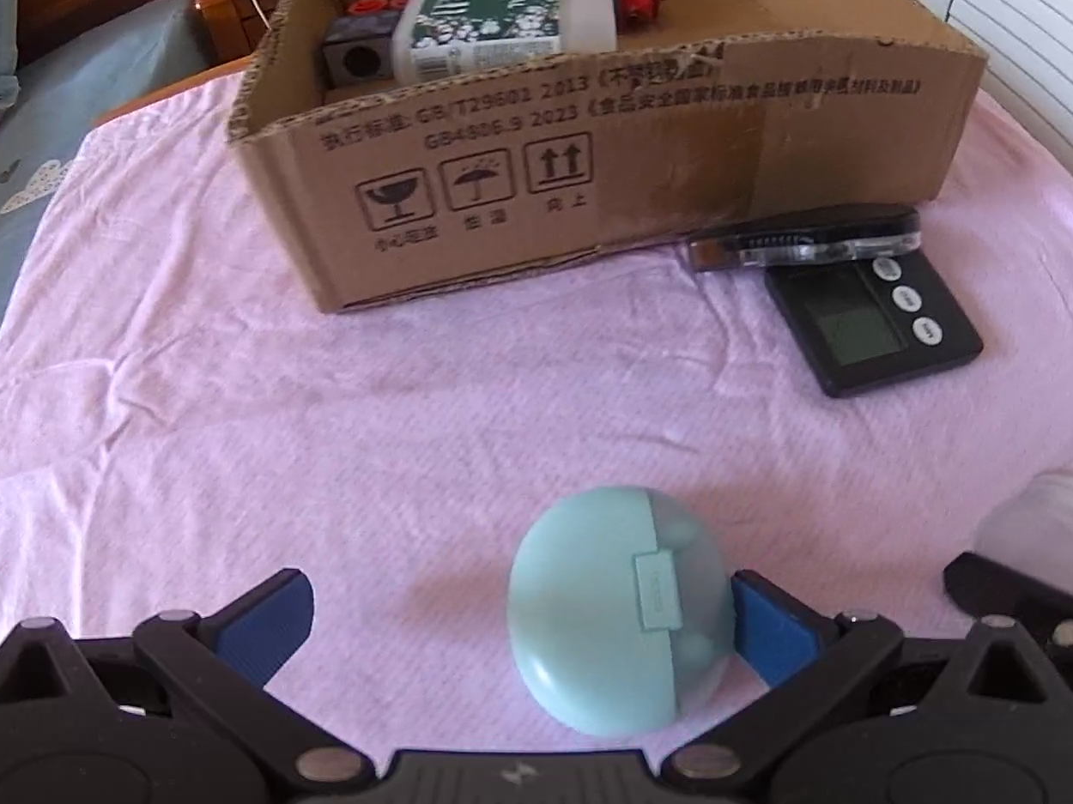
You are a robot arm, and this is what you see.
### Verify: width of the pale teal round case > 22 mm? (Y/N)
Y

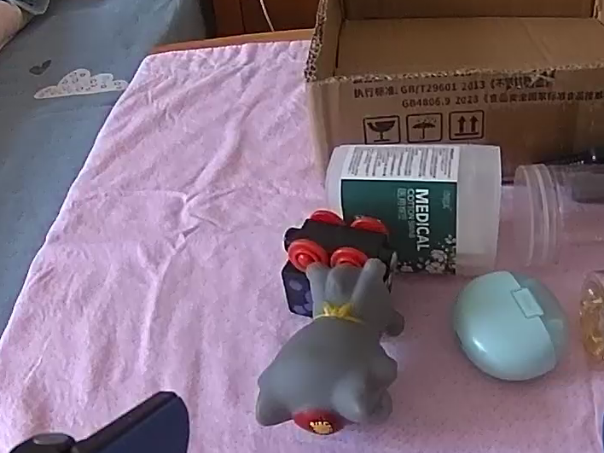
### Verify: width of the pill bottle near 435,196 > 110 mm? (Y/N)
N

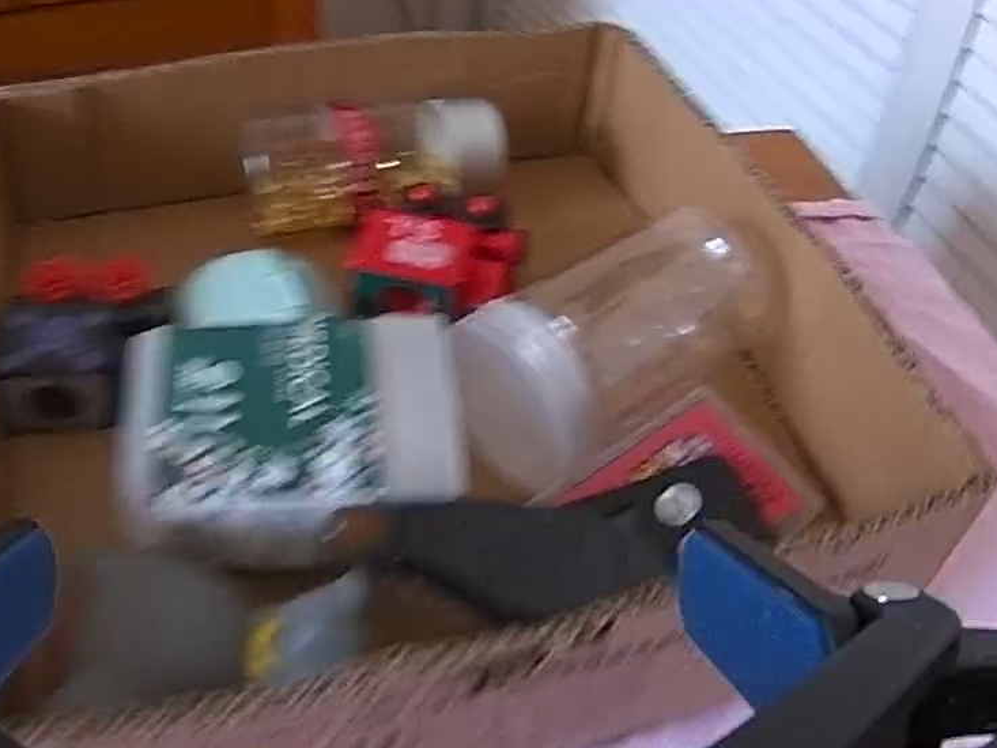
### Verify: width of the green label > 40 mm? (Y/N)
Y

